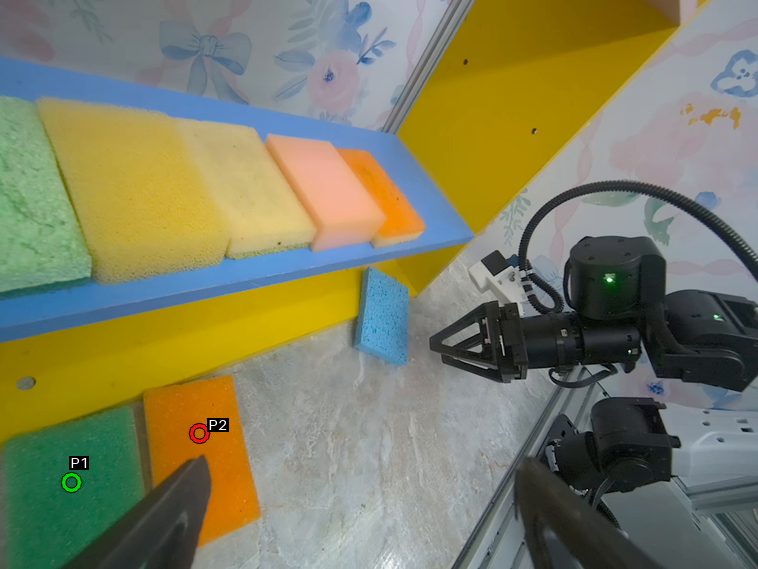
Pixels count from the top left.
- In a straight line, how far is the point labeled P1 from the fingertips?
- 234 millimeters
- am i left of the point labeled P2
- No
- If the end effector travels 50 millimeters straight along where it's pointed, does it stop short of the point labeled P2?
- Yes
